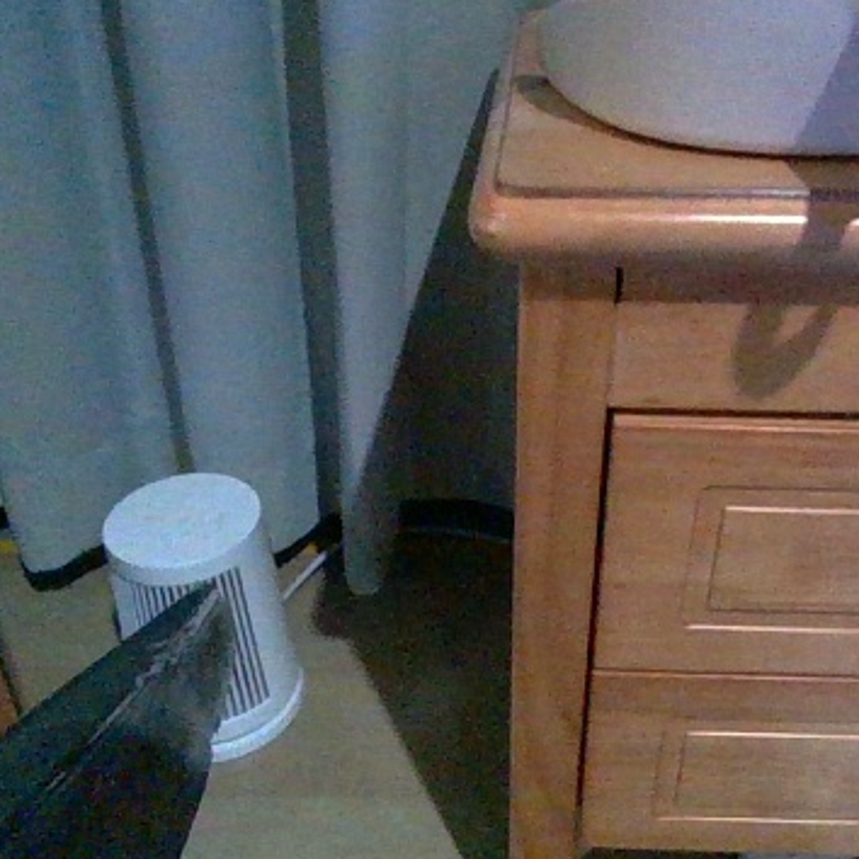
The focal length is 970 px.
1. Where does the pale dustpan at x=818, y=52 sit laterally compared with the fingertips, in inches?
3.6 to the right
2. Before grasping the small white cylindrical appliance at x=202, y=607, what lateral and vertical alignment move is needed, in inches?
1.6 to the left, 0.2 up
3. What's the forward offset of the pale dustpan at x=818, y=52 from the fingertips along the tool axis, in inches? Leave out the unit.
10.9
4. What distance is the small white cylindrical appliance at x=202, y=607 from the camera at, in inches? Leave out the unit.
3.8
